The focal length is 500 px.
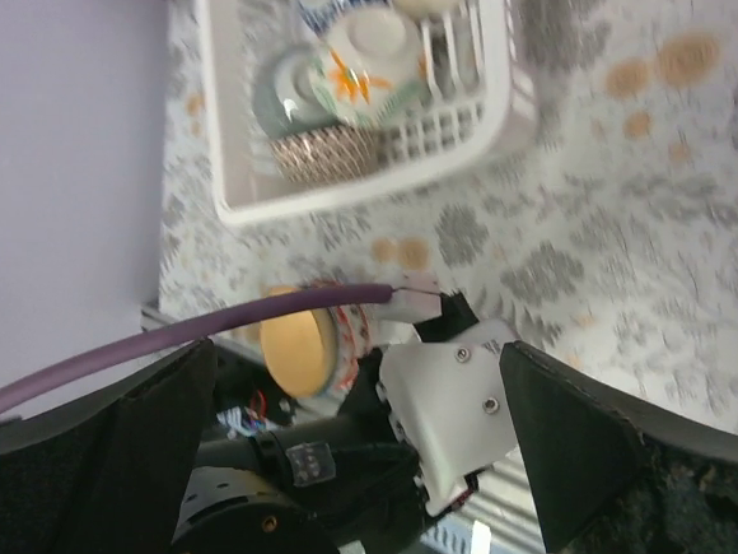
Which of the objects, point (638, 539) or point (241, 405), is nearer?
point (638, 539)

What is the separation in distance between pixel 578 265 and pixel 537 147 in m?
0.112

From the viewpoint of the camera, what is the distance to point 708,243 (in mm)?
377

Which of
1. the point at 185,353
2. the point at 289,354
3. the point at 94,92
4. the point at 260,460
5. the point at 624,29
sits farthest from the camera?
the point at 94,92

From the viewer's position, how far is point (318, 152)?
1.524 feet

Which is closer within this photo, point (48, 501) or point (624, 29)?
point (48, 501)

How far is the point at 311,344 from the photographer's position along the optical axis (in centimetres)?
48.5

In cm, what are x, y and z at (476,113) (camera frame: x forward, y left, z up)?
(47.4, -10.2, 15.5)

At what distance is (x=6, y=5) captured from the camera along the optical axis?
661mm

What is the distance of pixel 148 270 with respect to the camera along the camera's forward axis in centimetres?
90.1

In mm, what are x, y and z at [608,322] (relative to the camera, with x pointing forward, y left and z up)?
(424, -204, -39)

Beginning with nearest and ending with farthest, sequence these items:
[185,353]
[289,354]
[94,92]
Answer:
1. [185,353]
2. [289,354]
3. [94,92]

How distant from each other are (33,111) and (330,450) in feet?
2.460

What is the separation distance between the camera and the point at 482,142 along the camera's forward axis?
1.070 ft

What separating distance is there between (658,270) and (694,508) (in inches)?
15.17

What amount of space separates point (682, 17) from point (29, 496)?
0.477 m

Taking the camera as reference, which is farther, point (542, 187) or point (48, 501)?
point (542, 187)

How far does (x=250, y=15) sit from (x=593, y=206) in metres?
0.522

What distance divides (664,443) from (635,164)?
390 mm

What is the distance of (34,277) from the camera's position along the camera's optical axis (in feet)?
2.470

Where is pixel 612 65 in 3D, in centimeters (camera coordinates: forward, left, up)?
(40.7, -20.0, 17.3)

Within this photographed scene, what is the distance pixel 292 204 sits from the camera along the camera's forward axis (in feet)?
1.418

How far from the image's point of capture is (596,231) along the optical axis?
1.393 ft
